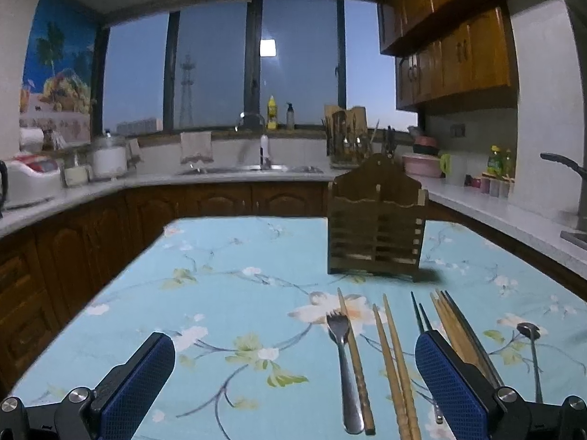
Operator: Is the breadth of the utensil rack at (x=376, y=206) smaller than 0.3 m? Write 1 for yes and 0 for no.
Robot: 1
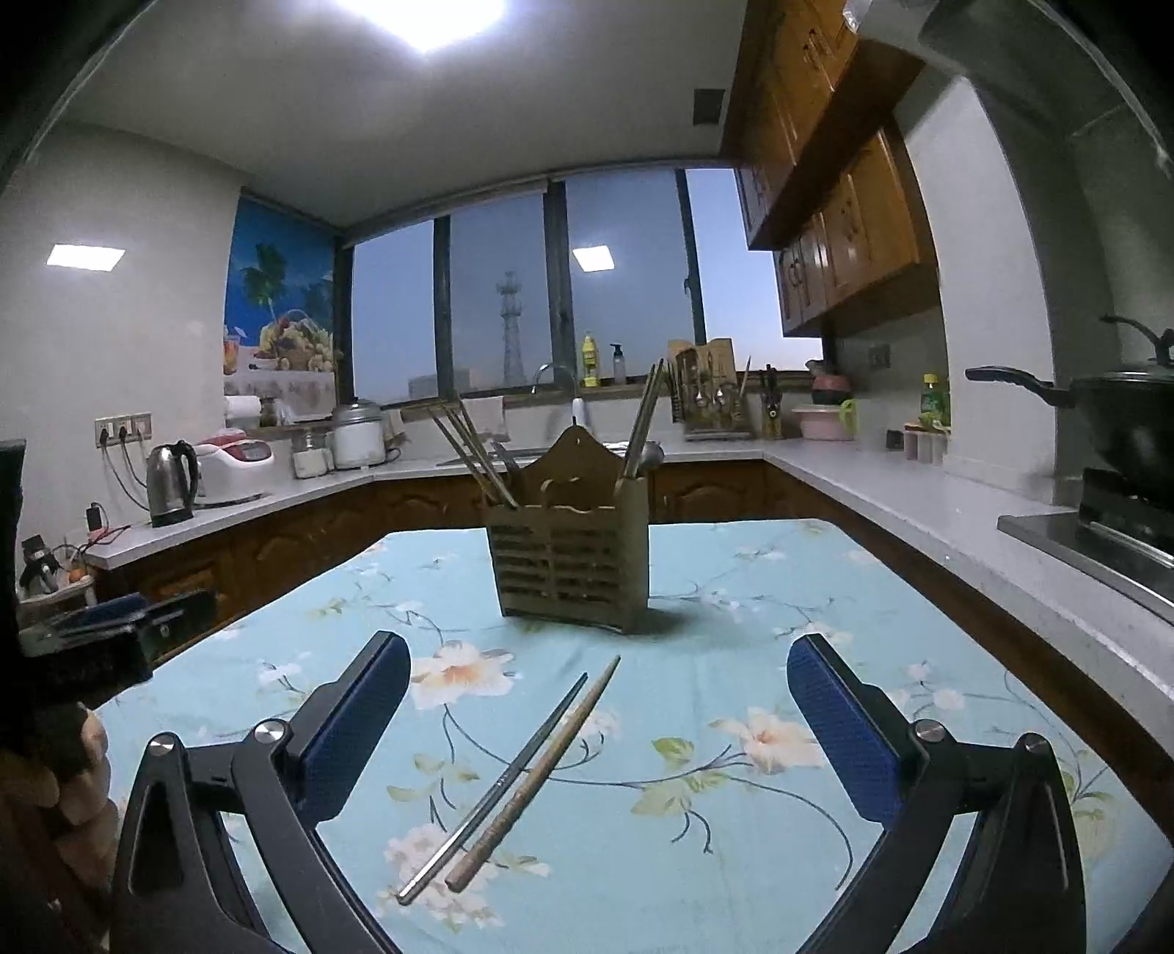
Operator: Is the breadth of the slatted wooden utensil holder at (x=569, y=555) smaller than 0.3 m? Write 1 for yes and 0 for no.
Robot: 1
